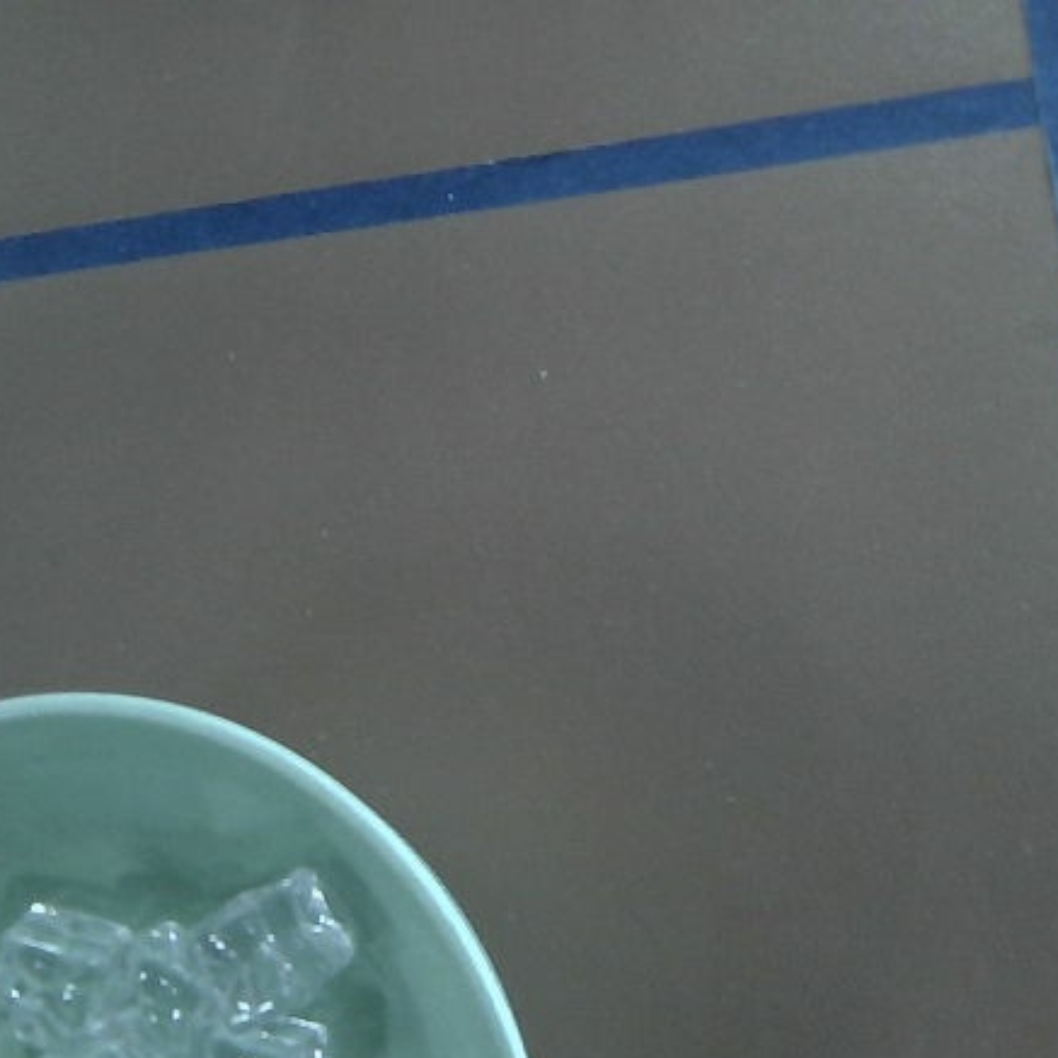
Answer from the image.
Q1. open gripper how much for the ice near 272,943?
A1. 0.023 m.

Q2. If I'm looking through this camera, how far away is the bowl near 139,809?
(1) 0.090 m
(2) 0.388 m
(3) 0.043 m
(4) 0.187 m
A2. (4)

